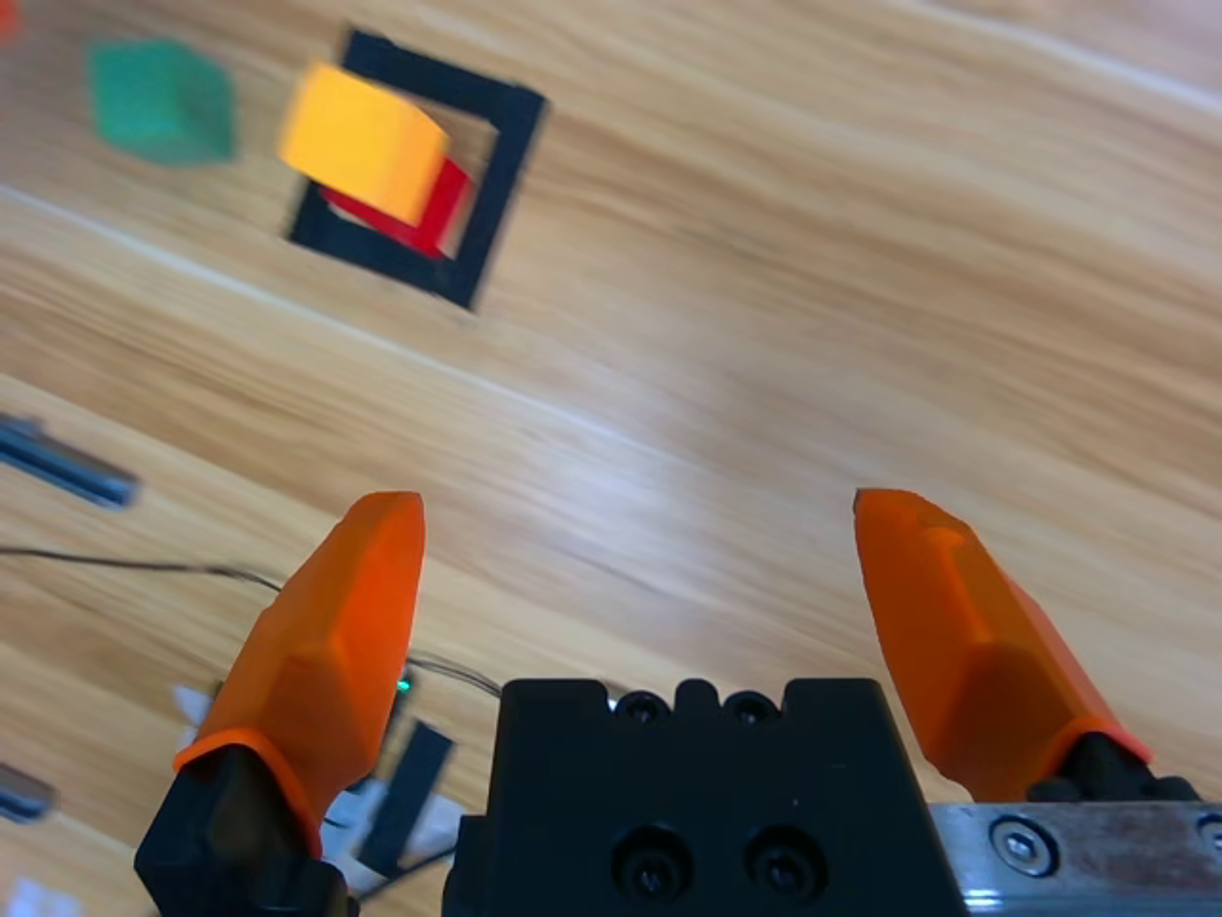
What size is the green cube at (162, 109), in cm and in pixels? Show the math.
Actual size ≈ 5.4 cm
Edges: (162, 39), (162, 163)
Size in the image = 163 − 39 = 124 px
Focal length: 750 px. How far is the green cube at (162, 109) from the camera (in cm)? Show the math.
Depth = focal length × actual size ÷ size in the image = 750 × 5.4 ÷ 124 = 32.7 cm
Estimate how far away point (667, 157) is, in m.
0.331
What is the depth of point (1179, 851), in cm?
7.4
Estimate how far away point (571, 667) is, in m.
0.365
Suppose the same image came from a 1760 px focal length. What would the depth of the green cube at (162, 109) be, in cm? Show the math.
Depth = focal length × actual size ÷ size in the image = 1760 × 5.4 ÷ 124 = 76.6 cm
